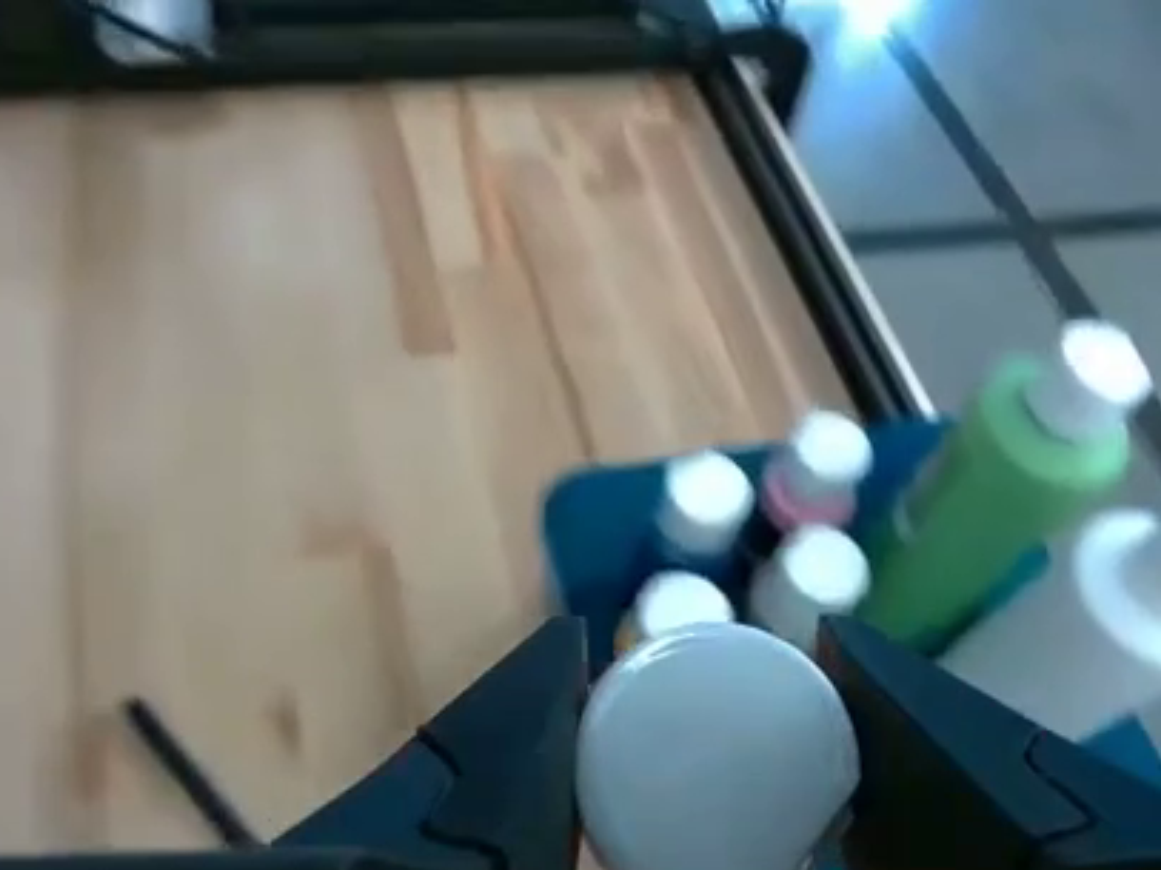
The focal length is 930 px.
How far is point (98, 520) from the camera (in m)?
0.367
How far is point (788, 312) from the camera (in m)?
0.484
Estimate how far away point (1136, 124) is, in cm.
214.8
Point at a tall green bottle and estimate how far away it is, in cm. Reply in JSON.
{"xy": [1025, 469], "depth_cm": 27.5}
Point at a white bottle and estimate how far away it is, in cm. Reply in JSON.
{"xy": [1122, 628], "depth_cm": 24.9}
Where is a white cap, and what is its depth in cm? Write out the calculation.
Location: (714, 780)
Edges: (585, 706), (826, 830)
Apparent size = sqrt((826 - 585)^2 + (830 - 706)^2) = 271 px
True size ≈ 2.5 cm
Depth = focal length * true size / apparent size = 930 * 2.5 / 271 = 8.6 cm
